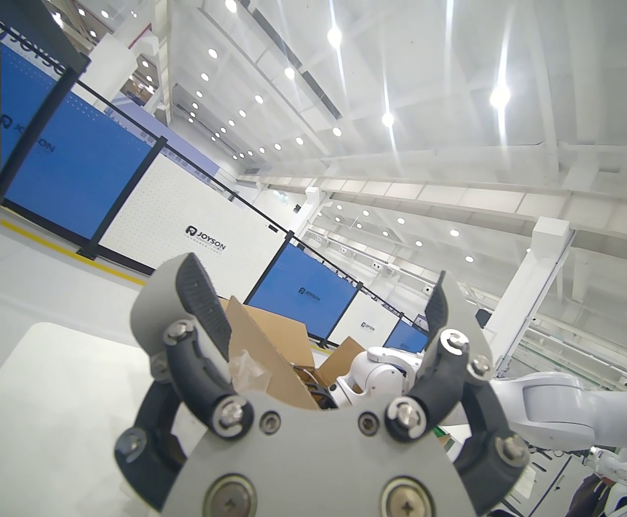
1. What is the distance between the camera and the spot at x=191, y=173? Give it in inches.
~84.7 inches.
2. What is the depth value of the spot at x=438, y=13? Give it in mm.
~4940 millimeters.
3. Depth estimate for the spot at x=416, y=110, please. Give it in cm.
~750.0 centimeters.
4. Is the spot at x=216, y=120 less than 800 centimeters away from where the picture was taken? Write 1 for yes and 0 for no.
0
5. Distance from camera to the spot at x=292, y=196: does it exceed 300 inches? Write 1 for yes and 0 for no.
1
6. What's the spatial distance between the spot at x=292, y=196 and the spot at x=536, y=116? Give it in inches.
~416.2 inches.
